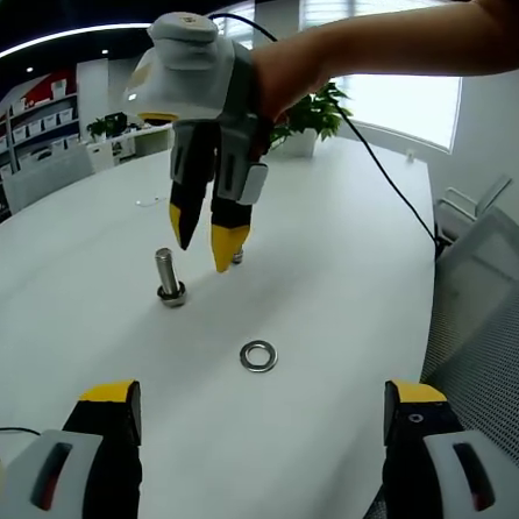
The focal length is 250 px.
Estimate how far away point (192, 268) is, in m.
0.332
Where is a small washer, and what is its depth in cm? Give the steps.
Position in the image: (261, 345)
Opposite edges: (240, 356), (277, 356)
Size in the image = 277 - 240 = 37 px
Real size ≈ 3.6 cm
Depth = focal length × real size / size in the image = 250 × 3.6 / 37 = 24.3 cm
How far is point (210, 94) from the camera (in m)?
0.115
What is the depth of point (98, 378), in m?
0.193
